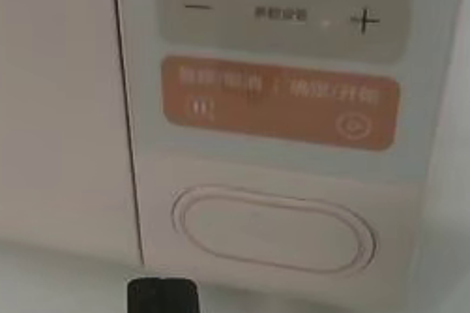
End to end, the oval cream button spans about 57 mm.
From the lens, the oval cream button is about 212 mm away.
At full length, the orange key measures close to 59 mm.
